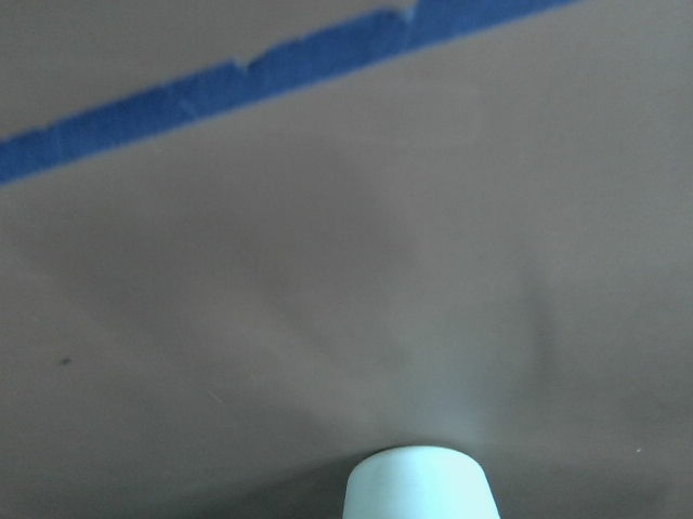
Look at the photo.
Which object lies further away from the lens, the surface at (x=458, y=248) or the surface at (x=471, y=107)? -> The surface at (x=458, y=248).
How far is the surface at (x=378, y=22) located from the surface at (x=471, y=107)? -> Roughly 1.0 in.
Give me the depth of the surface at (x=370, y=221). -> Roughly 4.9 in.
Can you tell me which is farther away, the surface at (x=378, y=22) or the surface at (x=652, y=361)? -> The surface at (x=652, y=361).
How far off is the surface at (x=153, y=65) from whoever took this picture? -> Roughly 3.8 in.
Depth of the surface at (x=33, y=21) from the viewer? -> Roughly 3.6 in.
